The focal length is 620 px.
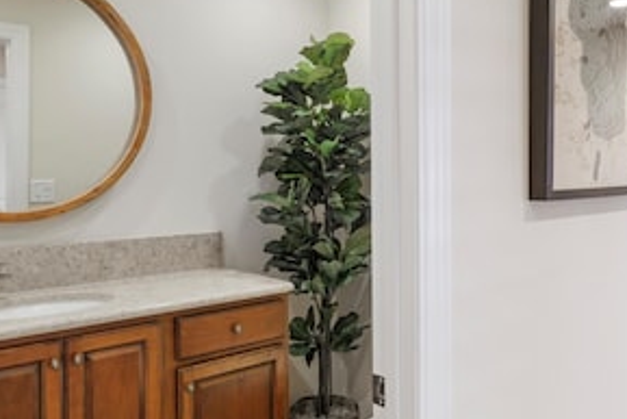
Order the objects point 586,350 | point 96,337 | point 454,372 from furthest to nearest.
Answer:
1. point 96,337
2. point 586,350
3. point 454,372

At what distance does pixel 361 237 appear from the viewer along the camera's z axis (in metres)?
2.69

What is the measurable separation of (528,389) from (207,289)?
134 centimetres

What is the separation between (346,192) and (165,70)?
92 centimetres

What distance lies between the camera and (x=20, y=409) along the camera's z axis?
1891 mm

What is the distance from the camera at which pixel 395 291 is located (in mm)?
1126

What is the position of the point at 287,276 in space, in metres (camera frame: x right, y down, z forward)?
(-0.10, 0.32, 2.98)

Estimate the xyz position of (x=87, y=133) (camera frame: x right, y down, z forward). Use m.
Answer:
(-0.86, -0.30, 2.56)

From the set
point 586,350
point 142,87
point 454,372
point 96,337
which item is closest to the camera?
point 454,372

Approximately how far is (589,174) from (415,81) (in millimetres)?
582

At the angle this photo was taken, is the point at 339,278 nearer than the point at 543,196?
No

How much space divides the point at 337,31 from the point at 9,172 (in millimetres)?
1607

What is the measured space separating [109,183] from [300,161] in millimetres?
756

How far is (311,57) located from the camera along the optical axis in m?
2.67

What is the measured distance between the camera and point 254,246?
9.75ft

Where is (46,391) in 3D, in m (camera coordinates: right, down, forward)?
(-0.75, 0.52, 1.93)

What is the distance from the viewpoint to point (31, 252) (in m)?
2.41

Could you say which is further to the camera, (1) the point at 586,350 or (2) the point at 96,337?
(2) the point at 96,337

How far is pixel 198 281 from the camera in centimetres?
254

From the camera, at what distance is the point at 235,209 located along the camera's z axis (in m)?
2.90

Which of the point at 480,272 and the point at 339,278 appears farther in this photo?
the point at 339,278

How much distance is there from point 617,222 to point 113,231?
1908 mm

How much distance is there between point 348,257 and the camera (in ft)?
8.68
